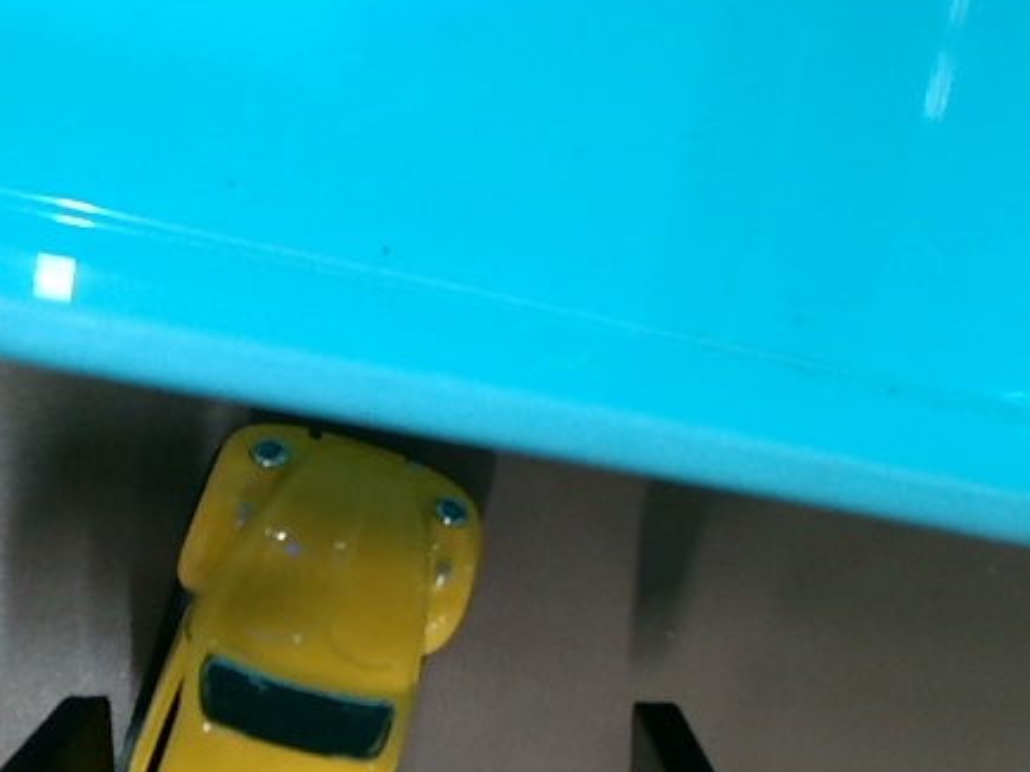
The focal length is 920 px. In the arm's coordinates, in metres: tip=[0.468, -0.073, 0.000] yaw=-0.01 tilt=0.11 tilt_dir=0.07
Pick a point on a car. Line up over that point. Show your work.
Car: pixel (297, 721)
Where the gripper would land: (380, 725)
Gap right in the picture ≈ -0.014 m
Gap up in the picture ≈ 0.012 m
Picture right, in the arm's axes = (cos(yaw), sin(yaw)) = (cos(-0.01), sin(-0.01)) = (1.000, -0.010)
Picture up, in the arm's axes = (-sin(yaw), cos(yaw)) = (0.010, 1.000)
Move = gap right × picture right + gap up × picture up = -0.014 × (1.000, -0.010) + 0.012 × (0.010, 1.000) = (-0.014, 0.012) m
New position = tip + move = (0.468, -0.073) + (-0.014, 0.012) = (0.454, -0.061) m
Length of the move = √((-0.014)² + 0.012²) = 0.018 m
Lined up already (within 0.02 m)? 0.018 < 0.02, so yes
